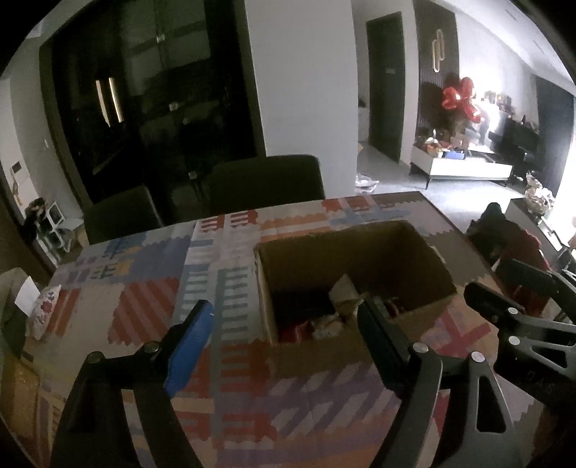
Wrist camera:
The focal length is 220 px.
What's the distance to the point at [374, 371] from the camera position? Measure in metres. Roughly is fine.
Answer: roughly 0.29 metres
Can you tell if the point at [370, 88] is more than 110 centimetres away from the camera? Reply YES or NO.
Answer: YES
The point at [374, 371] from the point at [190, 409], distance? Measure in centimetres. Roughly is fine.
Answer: roughly 30 centimetres
